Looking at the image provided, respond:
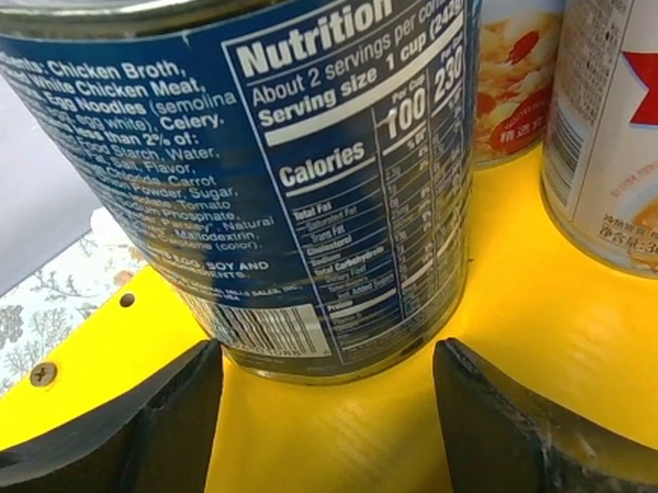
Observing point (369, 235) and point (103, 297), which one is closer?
point (369, 235)

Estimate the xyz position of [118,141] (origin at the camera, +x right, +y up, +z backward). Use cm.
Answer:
(-2.8, 1.4, -8.0)

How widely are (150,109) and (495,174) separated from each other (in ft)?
0.437

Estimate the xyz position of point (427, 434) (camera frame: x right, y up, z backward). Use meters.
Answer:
(0.024, -0.046, -0.142)

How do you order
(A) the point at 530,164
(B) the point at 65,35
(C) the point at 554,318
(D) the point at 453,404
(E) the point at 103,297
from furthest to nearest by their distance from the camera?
(E) the point at 103,297 → (A) the point at 530,164 → (C) the point at 554,318 → (D) the point at 453,404 → (B) the point at 65,35

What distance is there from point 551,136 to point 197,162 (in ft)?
0.358

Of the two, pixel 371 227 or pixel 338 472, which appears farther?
pixel 338 472

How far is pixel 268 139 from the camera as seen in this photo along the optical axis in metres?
0.079

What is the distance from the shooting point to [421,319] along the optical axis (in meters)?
0.138

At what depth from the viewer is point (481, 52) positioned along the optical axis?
0.150 meters

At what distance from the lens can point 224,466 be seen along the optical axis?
0.146 m

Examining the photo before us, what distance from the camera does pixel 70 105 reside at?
0.077 metres

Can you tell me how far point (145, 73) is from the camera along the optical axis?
69 millimetres

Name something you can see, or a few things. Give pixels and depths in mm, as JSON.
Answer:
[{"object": "blue can", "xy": [297, 165], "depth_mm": 84}]

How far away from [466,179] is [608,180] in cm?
4.3

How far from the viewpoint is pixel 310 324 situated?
12.2cm

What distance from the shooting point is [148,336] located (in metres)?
0.173
